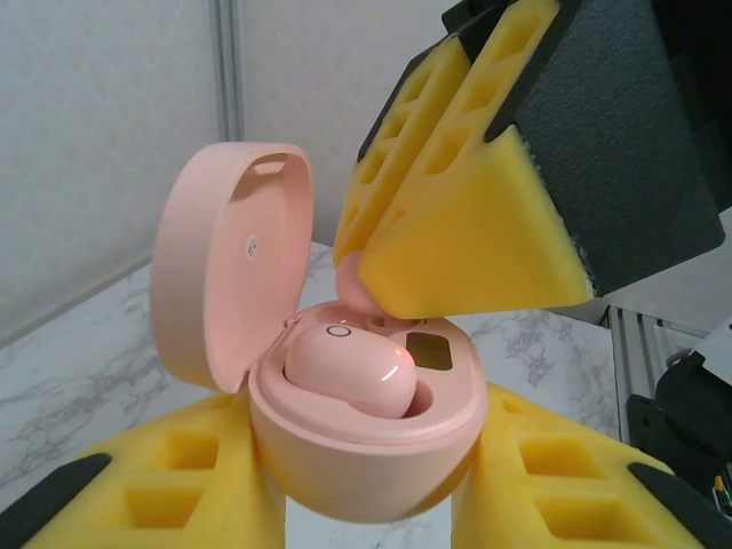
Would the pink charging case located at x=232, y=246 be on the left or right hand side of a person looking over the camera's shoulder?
left
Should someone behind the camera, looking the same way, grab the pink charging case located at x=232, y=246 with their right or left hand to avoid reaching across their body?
left
